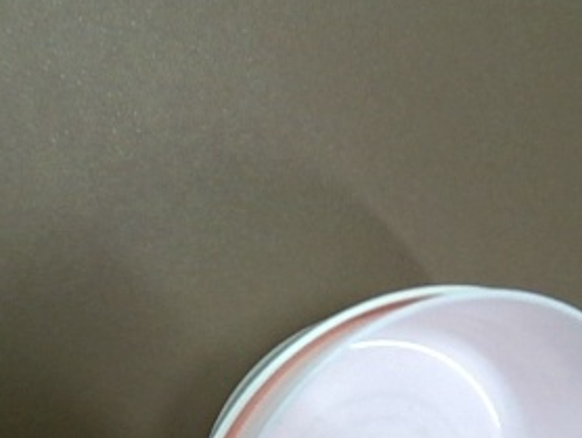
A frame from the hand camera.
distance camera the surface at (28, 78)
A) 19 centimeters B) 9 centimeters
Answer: A) 19 centimeters
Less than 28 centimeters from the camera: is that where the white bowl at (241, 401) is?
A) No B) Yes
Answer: B) Yes
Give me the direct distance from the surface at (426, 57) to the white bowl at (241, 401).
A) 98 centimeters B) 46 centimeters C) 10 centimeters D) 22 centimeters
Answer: C) 10 centimeters
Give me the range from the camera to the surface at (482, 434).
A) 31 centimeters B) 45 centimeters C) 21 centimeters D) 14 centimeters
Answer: C) 21 centimeters
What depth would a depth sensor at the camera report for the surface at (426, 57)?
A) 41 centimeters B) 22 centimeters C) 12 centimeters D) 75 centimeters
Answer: B) 22 centimeters
